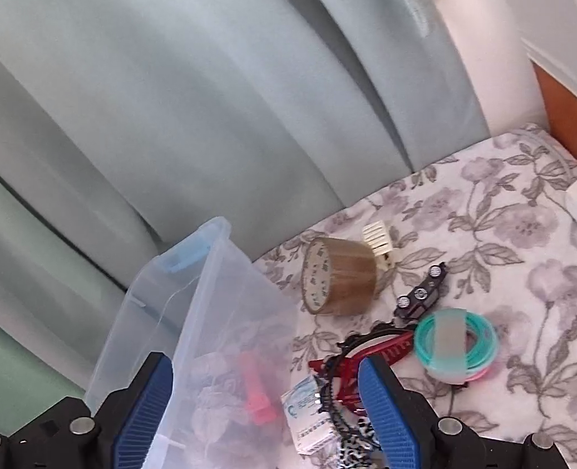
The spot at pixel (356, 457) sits 23 centimetres from the camera.
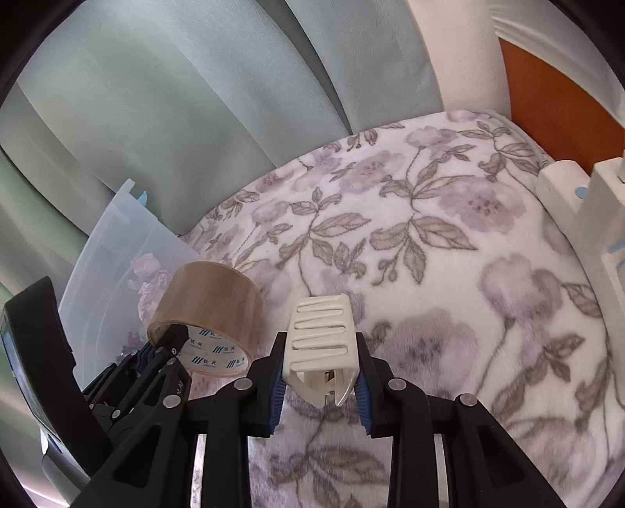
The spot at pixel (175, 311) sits 14 centimetres from the camera.
